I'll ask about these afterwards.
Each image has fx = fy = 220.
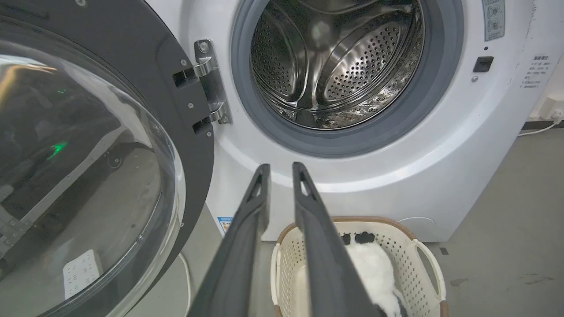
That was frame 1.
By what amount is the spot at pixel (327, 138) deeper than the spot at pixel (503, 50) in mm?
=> 172 mm
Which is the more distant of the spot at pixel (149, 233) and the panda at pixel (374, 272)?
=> The panda at pixel (374, 272)
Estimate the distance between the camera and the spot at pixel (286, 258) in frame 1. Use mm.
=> 501 mm
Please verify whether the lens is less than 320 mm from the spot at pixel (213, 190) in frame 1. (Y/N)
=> N
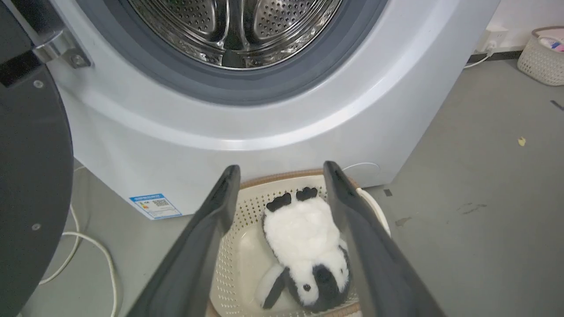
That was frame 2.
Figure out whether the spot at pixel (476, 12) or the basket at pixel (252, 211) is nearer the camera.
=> The spot at pixel (476, 12)
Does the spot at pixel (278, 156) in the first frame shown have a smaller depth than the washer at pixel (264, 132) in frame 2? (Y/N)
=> N
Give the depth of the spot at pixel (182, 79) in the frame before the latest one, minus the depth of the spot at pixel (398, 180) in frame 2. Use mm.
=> -291 mm
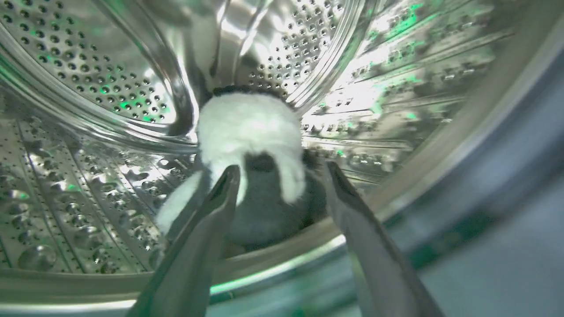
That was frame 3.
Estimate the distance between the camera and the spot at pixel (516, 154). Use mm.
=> 88 mm
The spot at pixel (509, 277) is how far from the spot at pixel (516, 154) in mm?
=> 51 mm
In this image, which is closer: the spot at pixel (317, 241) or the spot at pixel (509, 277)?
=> The spot at pixel (509, 277)
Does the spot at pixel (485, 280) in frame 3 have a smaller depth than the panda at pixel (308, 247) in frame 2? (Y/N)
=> Y
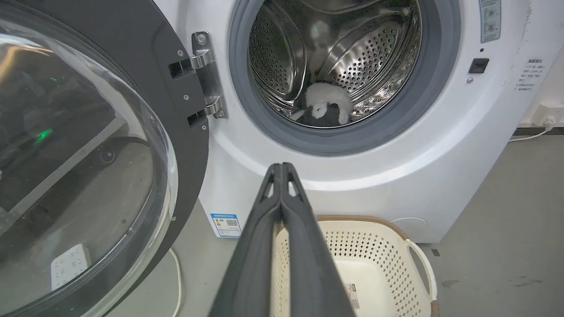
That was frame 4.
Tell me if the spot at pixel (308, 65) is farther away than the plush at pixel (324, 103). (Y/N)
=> Y
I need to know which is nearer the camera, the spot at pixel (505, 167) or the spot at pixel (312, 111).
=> The spot at pixel (312, 111)
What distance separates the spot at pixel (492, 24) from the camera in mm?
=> 271 mm
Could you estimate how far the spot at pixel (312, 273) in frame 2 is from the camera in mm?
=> 366 mm
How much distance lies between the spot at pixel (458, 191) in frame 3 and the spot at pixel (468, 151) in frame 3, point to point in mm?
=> 21 mm
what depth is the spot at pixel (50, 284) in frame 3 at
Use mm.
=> 109 mm
